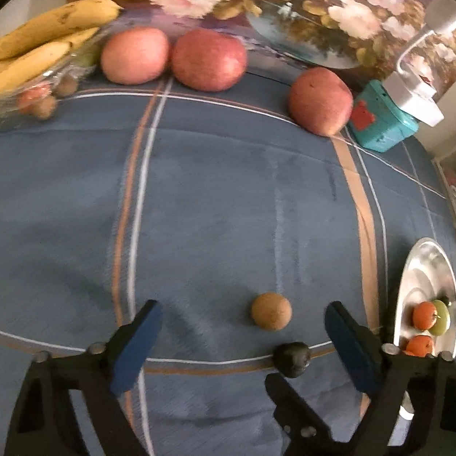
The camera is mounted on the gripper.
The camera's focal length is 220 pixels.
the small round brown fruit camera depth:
127 mm.
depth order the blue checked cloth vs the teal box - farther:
The teal box.
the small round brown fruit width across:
26 mm.
